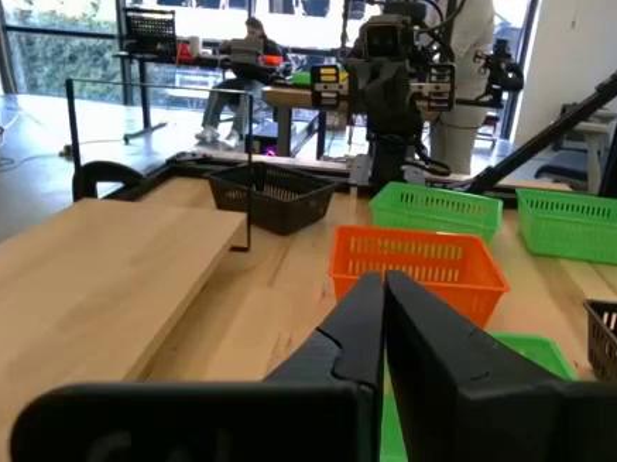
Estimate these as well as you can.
how far is the orange basket at [445, 259] away from the gripper tips
Reply in plain English.
Answer: The distance from the fingertips to the orange basket at [445, 259] is 40.5 cm.
